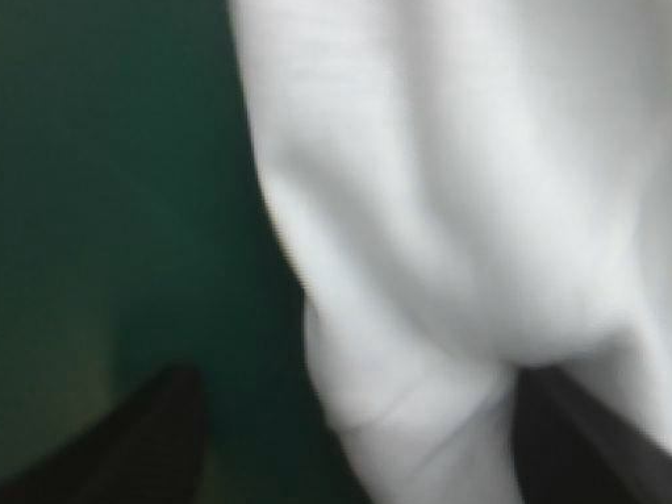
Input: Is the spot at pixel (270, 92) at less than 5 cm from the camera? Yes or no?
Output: no
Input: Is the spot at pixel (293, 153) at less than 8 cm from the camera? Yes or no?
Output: no
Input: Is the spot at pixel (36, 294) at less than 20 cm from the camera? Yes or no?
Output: yes
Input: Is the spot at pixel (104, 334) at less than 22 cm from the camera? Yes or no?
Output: yes
